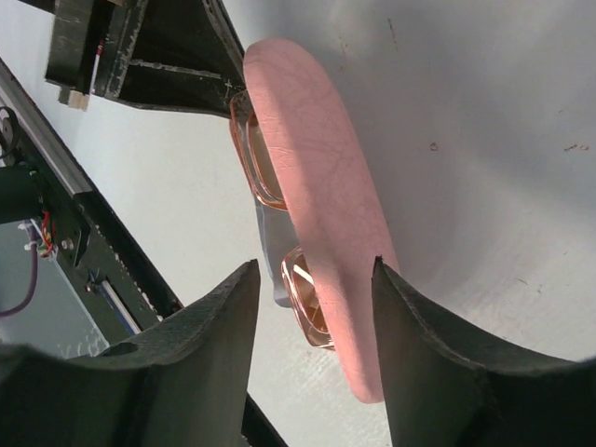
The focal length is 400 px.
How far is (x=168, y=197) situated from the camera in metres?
0.340

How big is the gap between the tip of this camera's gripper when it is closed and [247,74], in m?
0.077

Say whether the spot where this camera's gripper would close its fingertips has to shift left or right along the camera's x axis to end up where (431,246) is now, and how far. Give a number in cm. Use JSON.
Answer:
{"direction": "right", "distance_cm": 6.2}

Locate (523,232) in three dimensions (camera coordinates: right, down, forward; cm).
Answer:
(10.0, 0.4, 17.2)

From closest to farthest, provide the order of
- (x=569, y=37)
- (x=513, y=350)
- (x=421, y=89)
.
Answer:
(x=513, y=350)
(x=569, y=37)
(x=421, y=89)

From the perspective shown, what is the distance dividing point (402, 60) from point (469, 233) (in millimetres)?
89

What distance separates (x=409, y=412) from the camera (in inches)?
3.33

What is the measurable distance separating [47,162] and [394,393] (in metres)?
0.483

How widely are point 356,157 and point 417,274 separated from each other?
7.9 cm

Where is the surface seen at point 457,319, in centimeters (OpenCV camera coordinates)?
(3.6, 2.2, 9.0)

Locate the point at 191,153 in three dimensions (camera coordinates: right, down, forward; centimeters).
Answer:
(-8.0, -5.3, 30.7)

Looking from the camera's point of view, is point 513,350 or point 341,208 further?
point 341,208

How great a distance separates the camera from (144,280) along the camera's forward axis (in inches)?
15.78

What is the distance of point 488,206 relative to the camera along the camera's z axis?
179mm

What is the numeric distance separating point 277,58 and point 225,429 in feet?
0.417

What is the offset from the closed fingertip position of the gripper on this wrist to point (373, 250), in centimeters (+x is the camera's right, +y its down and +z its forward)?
(2.5, -0.6, 1.4)

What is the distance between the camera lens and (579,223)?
0.157m

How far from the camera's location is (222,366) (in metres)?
0.088

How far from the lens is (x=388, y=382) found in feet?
0.357

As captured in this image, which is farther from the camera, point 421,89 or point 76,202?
point 76,202

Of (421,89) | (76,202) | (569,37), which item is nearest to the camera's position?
(569,37)

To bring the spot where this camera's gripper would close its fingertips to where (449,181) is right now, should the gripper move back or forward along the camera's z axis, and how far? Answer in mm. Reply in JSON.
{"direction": "forward", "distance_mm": 39}

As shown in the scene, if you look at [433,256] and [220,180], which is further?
[220,180]

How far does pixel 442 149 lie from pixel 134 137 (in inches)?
10.57

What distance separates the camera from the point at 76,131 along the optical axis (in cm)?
41.5

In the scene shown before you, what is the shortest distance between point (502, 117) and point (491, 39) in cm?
3.3

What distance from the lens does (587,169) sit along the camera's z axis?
15.2cm
